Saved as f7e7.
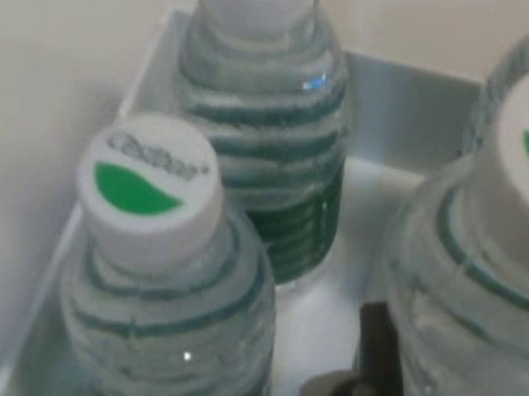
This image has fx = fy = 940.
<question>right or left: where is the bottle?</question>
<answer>left</answer>
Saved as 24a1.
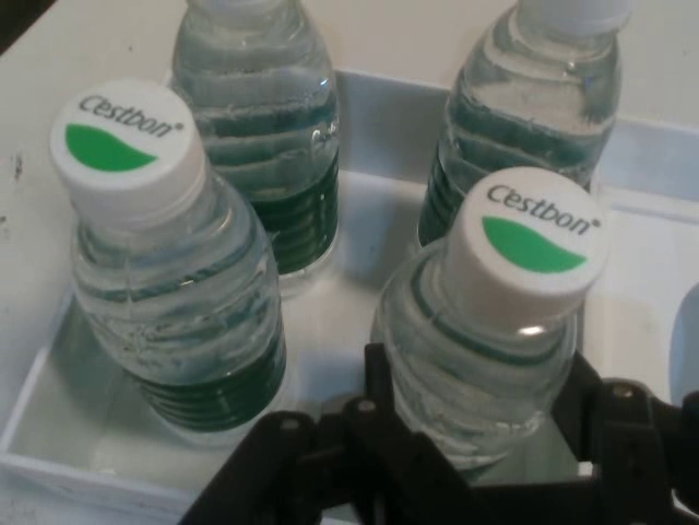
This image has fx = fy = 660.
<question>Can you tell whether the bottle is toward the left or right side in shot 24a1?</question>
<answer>right</answer>
